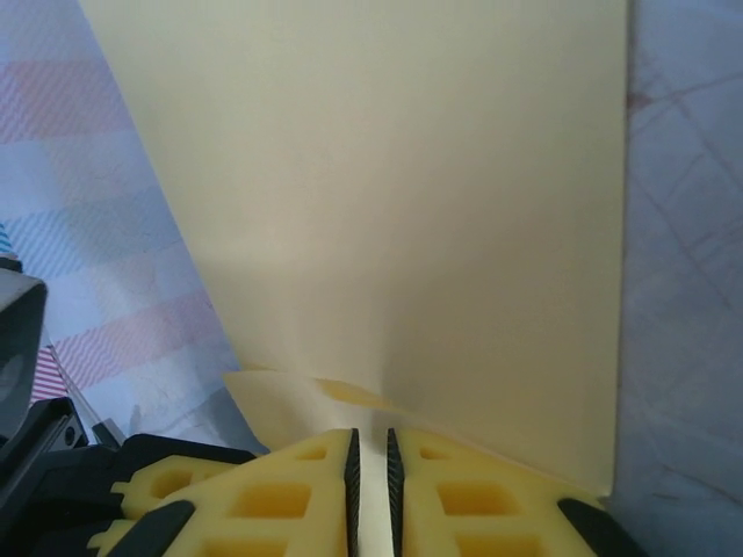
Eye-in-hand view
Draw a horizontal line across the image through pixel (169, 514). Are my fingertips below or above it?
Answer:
Above.
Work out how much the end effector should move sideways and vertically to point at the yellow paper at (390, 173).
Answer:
0.2 centimetres right and 5.6 centimetres up.
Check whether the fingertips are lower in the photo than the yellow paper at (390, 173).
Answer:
Yes.
